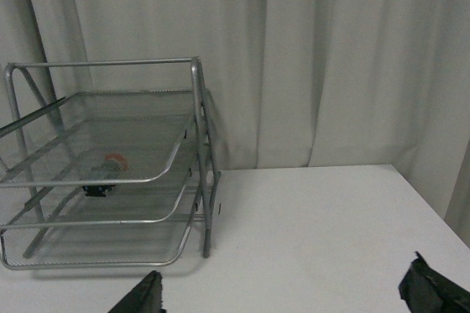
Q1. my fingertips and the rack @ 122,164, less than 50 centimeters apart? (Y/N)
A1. Y

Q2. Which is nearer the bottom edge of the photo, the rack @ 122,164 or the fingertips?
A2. the fingertips

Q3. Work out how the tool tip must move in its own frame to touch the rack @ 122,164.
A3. left 17.2 centimeters, down 11.7 centimeters, forward 33.5 centimeters

